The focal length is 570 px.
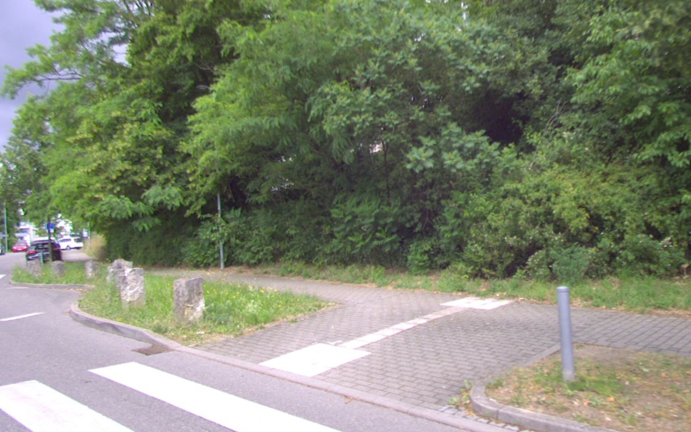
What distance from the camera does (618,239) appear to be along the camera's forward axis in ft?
29.4

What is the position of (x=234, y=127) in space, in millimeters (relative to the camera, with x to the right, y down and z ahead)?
(-2493, -1948, 13265)

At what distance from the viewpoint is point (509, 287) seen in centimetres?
883

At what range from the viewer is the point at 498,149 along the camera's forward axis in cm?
1011

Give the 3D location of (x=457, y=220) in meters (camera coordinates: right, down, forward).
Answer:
(2.18, 0.10, 10.89)

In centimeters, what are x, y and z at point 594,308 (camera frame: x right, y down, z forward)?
(323, 116, 711)

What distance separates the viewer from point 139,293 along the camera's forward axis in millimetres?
10296

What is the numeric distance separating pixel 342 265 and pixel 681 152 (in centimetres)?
863

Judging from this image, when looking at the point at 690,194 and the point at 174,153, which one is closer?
the point at 690,194

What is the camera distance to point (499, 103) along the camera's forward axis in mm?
15750

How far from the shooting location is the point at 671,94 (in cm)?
930

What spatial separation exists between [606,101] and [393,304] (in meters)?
5.45

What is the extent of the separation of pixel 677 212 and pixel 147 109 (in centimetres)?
1749

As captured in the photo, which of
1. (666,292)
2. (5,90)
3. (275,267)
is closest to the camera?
(666,292)

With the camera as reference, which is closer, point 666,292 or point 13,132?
point 666,292

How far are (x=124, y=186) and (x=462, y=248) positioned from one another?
13.5 m

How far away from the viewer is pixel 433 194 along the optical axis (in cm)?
1157

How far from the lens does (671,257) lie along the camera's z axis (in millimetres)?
8338

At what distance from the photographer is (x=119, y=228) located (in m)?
29.2

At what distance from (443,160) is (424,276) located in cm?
243

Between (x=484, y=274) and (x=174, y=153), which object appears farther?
(x=174, y=153)

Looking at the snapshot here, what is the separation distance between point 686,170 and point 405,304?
5.11 metres

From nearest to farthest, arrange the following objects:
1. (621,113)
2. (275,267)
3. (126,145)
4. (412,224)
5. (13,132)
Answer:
(621,113) < (412,224) < (275,267) < (126,145) < (13,132)
